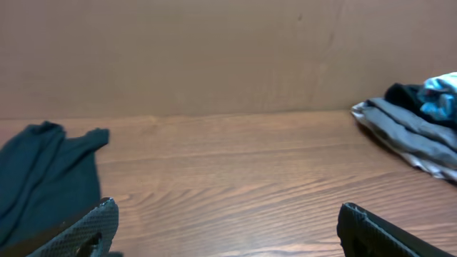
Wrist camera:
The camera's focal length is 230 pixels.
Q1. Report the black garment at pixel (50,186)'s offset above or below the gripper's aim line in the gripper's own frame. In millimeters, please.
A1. Go 183 mm down.

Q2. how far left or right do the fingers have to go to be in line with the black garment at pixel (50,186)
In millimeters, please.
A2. Something like 299 mm left.

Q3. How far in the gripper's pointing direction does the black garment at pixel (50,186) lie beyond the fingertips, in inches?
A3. Close to 9.1 in.

